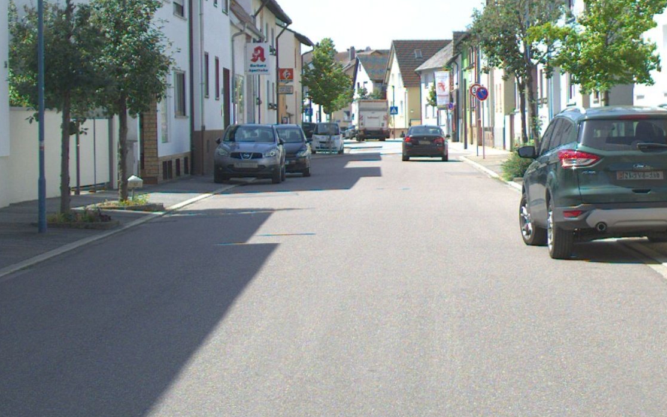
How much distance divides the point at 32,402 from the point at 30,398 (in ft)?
0.33

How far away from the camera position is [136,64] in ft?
124

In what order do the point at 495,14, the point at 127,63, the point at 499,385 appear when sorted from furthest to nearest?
the point at 495,14
the point at 127,63
the point at 499,385

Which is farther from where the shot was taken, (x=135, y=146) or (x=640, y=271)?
(x=135, y=146)

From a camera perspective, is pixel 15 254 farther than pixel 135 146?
No

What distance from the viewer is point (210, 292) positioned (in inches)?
740

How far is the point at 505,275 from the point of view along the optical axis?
65.6 ft

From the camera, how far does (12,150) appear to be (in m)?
35.4

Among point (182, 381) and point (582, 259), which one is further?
point (582, 259)

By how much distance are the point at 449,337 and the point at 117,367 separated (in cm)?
259

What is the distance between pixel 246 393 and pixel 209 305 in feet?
19.1

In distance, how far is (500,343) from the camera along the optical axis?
14368 mm

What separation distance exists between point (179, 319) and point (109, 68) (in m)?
15.7

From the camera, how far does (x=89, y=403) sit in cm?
1137

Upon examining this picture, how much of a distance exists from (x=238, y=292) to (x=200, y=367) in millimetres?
5642

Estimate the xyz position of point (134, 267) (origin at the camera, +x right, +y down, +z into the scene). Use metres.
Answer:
(-2.19, 0.64, 22.61)

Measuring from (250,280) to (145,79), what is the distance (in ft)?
59.7

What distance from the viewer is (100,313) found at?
1702 cm

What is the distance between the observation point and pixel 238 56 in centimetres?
6727

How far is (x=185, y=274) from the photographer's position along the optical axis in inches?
836

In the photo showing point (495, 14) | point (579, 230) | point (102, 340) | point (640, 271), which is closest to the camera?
point (102, 340)

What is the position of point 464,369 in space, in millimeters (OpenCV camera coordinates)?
(815, 989, 12714)

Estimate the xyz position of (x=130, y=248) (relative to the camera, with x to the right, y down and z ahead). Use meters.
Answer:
(-2.59, 0.51, 26.27)
